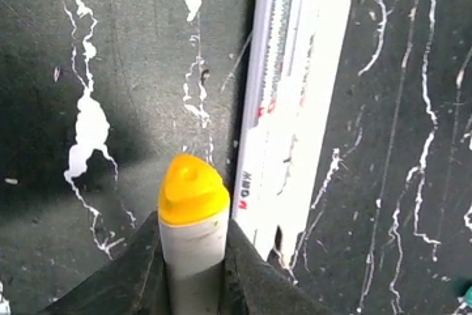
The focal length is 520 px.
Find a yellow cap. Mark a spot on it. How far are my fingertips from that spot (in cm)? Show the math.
Where the fingertips would meet: pixel (196, 224), depth: about 14.9 cm
Yellow cap: pixel (192, 191), depth: about 10.8 cm
Ahead = object depth - fingertip depth = 10.8 - 14.9 = -4.1 cm
Right of the fingertips: about 0.0 cm
Down from the fingertips: about -1.2 cm
Distance = sqrt(ahead^2 + right^2 + down^2) = sqrt((-4.1)^2 + 0.0^2 + (-1.2)^2) = 4.3 cm
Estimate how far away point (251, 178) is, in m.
0.18
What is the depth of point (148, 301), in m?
0.08
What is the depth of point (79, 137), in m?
0.16
